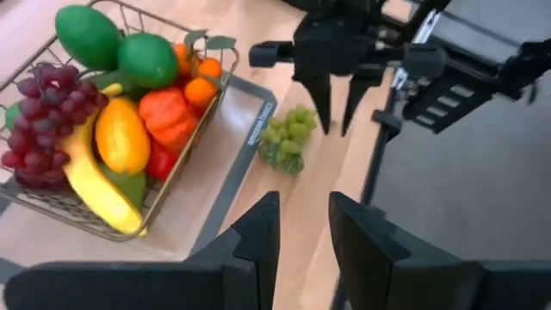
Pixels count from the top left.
Prompt: What distance is point (x=106, y=218) from the camera at? Round it.
Response: 30 cm

Prompt: the camera and point (x=253, y=64) less than 60 cm apart? Yes or no?
Response: Yes

Prompt: How far is it from point (x=428, y=207) over to point (x=106, y=218)? Round it.
Response: 149 cm

Prompt: Please report the distance between the lens and point (x=76, y=131). Round it.
Response: 31 cm

